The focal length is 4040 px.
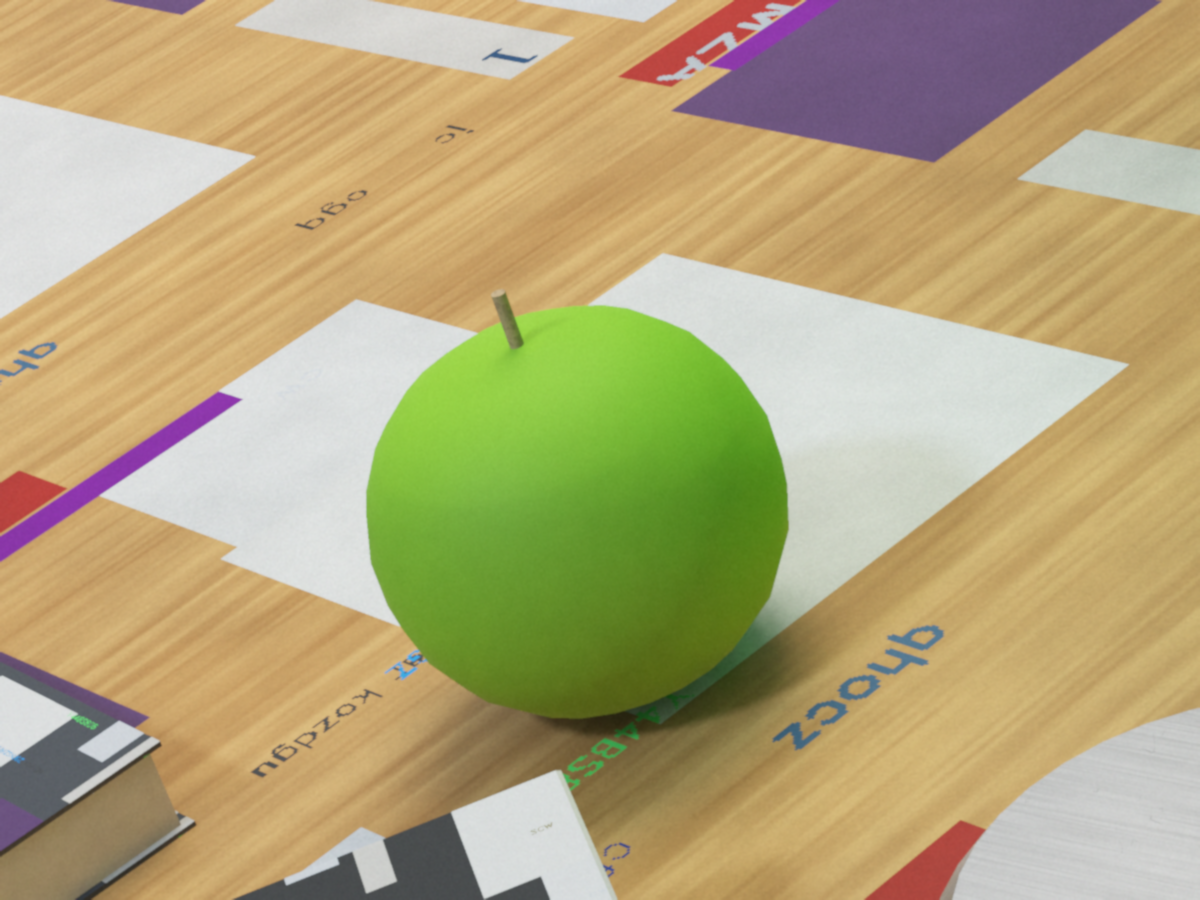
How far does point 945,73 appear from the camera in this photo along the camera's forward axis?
0.877m

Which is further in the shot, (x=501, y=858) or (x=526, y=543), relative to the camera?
(x=526, y=543)

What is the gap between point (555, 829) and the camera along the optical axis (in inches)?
23.47

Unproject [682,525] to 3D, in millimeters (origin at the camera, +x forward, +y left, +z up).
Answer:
(657, -13, -12)

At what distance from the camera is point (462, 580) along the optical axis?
660 millimetres

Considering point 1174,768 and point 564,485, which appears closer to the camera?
point 1174,768

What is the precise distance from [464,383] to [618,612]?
0.047m

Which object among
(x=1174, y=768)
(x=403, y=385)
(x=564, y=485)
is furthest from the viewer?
(x=403, y=385)

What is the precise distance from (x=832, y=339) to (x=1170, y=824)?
0.245m

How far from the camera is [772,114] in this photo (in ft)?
2.910

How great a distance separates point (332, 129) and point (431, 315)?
4.66 inches

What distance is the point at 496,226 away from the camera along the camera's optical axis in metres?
0.881

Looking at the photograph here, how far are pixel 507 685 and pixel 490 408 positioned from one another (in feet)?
0.153

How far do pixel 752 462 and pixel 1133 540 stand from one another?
7.0 centimetres

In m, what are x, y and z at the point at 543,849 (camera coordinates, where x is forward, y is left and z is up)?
(0.593, 0.008, -0.059)

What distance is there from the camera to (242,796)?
0.708 m

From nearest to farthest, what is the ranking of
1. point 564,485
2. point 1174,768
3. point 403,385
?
1. point 1174,768
2. point 564,485
3. point 403,385

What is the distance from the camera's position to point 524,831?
0.598 metres

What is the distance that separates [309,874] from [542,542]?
0.249ft

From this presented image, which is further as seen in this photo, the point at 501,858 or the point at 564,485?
the point at 564,485

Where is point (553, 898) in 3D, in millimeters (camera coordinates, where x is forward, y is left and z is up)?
(581, 7, -64)

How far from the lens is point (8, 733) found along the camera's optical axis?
714mm

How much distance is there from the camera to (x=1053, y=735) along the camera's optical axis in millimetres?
647
